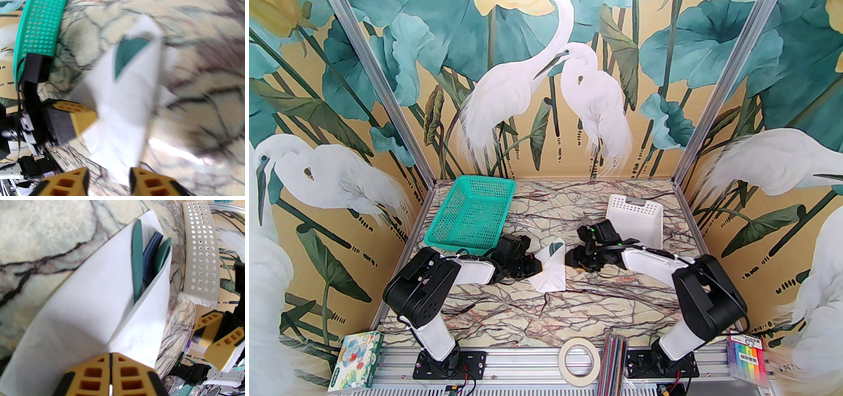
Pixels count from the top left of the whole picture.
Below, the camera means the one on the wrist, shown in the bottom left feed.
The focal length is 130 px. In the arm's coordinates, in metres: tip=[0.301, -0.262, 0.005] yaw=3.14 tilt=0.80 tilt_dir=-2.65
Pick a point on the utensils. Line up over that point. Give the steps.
Utensils: pixel (137, 263)
Going straight down, the gripper lands at: (104, 353)
Error right in the picture ~ 0.029 m
Error up in the picture ~ 0.068 m
Picture right, in the arm's axes = (cos(yaw), sin(yaw)) = (cos(3.14), sin(3.14)) = (-1.000, 0.002)
Picture up, in the arm's axes = (-sin(yaw), cos(yaw)) = (-0.002, -1.000)
Move = error right * picture right + error up * picture up = 0.029 * (-1.000, 0.002) + 0.068 * (-0.002, -1.000) = (-0.029, -0.068) m
Target = tip + move = (0.301, -0.262) + (-0.029, -0.068) = (0.272, -0.330) m
Length of the move = sqrt((-0.029)**2 + (-0.068)**2) = 0.074 m
Lined up already (within 0.02 m)? 0.074 >= 0.02, so no
